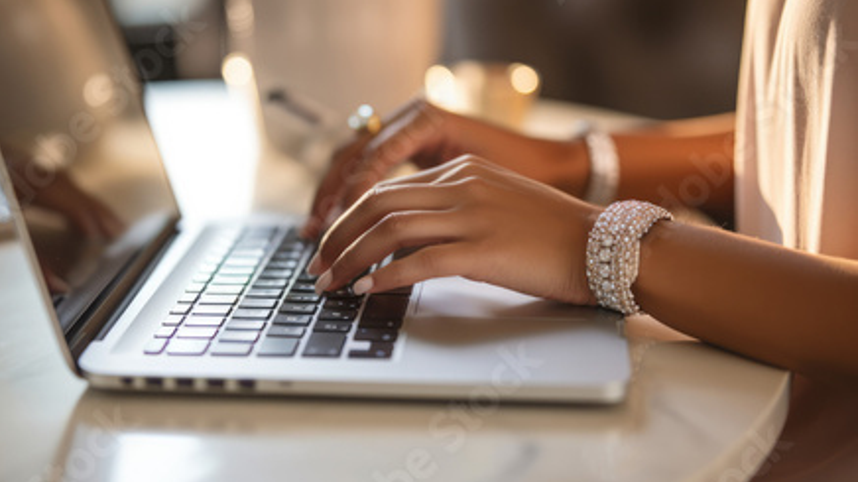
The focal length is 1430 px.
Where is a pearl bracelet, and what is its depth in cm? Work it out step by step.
Pixel: (618, 252)
Endpoints: (605, 305), (632, 201)
Apparent size = sqrt((632 - 605)**2 + (305 - 201)**2) = 107 px
Actual size ~ 5.5 cm
Distance = focal length * actual size / apparent size = 1430 * 5.5 / 107 = 73.5 cm
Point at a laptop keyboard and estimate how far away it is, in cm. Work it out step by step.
Pixel: (274, 307)
Endpoints: (178, 300), (402, 315)
Apparent size = sqrt((402 - 178)**2 + (315 - 300)**2) = 225 px
Actual size ~ 11.7 cm
Distance = focal length * actual size / apparent size = 1430 * 11.7 / 225 = 74.4 cm
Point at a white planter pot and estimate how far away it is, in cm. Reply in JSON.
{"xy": [335, 46], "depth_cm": 117.7}
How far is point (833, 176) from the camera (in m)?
0.778
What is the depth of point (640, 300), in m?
0.735
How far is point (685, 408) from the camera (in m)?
0.670
